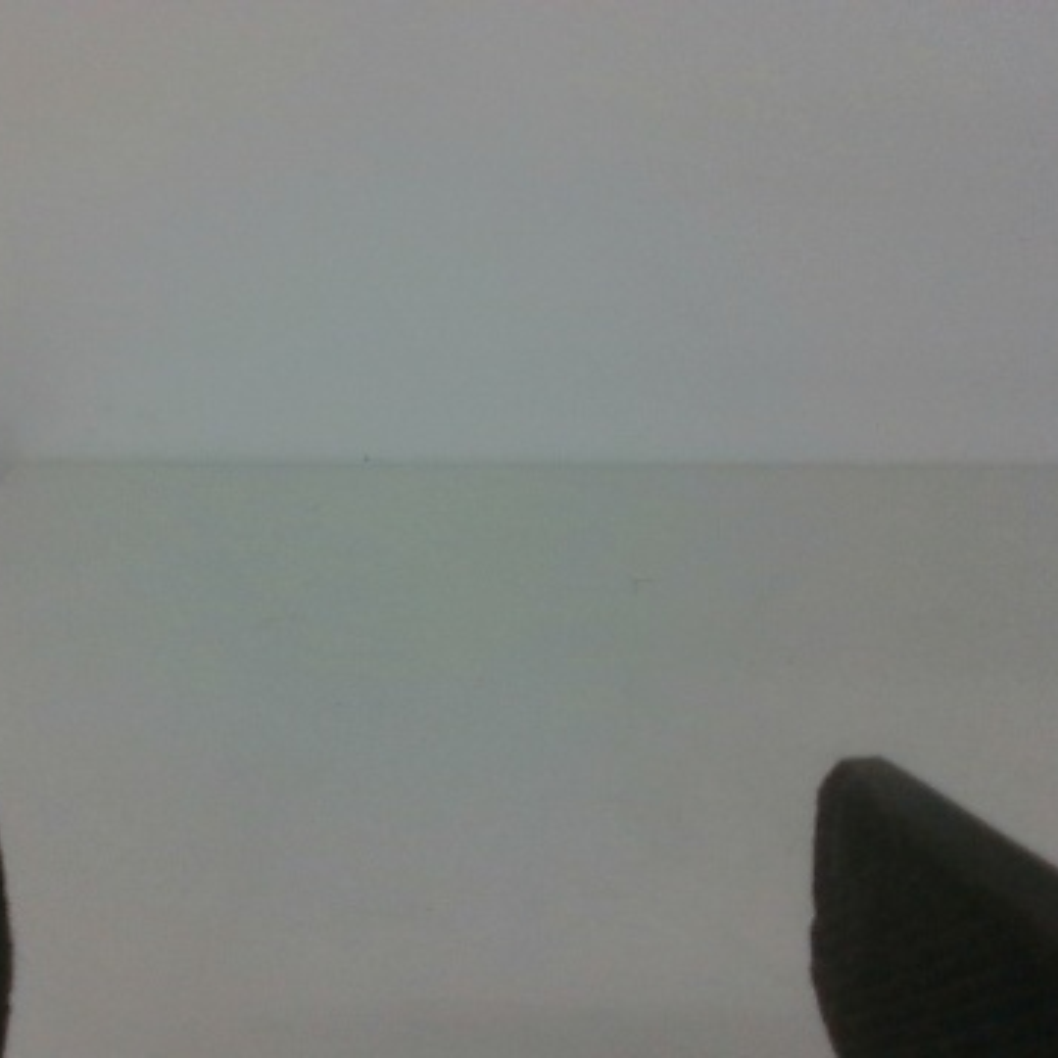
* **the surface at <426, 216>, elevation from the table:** 0.124 m.
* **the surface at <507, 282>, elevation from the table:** 0.093 m.
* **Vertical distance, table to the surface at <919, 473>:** 0.000 m.
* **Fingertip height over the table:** 0.175 m.
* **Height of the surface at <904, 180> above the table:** 0.138 m.
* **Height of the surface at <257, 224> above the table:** 0.121 m.
